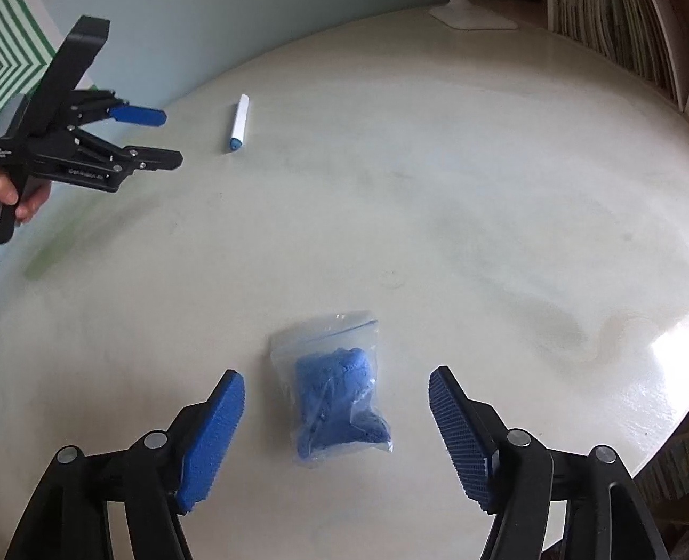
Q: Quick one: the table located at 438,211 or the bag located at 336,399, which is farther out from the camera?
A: The table.
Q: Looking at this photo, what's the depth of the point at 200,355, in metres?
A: 0.183 m.
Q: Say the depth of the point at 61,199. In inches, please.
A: 17.4 in.
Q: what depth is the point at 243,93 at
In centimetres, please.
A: 37.8 cm.
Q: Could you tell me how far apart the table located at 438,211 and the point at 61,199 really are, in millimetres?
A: 662 mm.
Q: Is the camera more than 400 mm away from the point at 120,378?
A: No.
